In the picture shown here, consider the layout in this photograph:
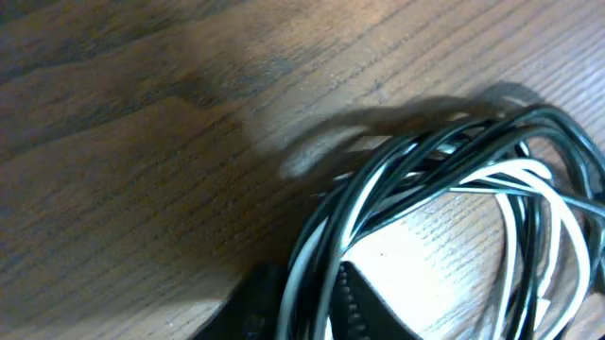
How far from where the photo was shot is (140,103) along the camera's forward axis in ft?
0.253

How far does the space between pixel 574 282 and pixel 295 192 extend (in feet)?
0.465

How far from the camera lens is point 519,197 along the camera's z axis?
114 mm

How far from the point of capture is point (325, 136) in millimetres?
92

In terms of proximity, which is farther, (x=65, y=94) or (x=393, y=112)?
(x=393, y=112)

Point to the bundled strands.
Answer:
(435,179)

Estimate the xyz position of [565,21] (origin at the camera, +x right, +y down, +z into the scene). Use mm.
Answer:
(89, -51, 104)

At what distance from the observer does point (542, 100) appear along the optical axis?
0.362 feet

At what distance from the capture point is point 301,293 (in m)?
0.090

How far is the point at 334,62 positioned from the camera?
87 millimetres

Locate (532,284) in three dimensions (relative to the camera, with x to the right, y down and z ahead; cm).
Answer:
(9.4, 4.7, 12.5)

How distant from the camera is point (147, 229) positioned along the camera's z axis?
0.281 ft

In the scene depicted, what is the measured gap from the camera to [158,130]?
80 mm

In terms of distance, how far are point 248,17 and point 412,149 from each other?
60mm

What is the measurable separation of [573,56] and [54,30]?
0.158 meters

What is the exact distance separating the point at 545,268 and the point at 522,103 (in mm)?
76
